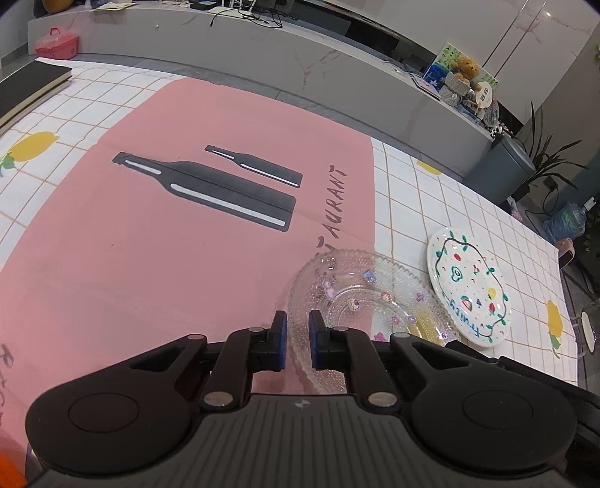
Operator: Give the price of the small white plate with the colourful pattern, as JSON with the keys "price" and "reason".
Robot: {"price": null, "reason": "The price can't be told from the photo."}
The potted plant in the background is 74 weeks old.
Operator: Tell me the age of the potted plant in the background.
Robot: The potted plant is 74 weeks old.
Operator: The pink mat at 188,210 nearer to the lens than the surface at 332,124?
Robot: Yes
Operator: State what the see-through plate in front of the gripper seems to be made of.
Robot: It seems to be made of clear glass or a clear plastic that looks like glass.
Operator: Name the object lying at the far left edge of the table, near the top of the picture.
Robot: It is a black book or notebook.
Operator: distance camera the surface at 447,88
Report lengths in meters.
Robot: About 1.121 metres
